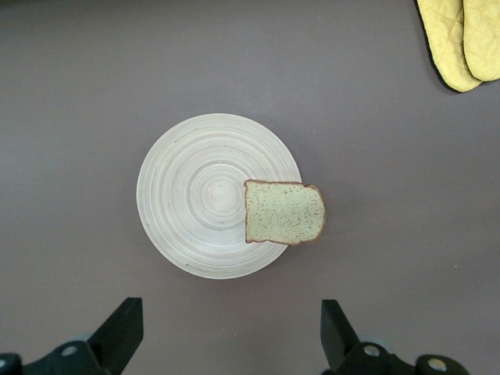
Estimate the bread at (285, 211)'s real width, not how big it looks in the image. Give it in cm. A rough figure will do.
Approximately 14 centimeters.

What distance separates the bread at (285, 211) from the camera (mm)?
Its depth is about 526 millimeters.

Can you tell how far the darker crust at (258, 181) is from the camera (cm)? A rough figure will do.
I'd say 55 centimeters.

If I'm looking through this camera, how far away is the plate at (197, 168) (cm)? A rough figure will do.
That's 56 centimeters.

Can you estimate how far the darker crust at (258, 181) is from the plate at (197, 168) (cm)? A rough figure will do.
~12 centimeters

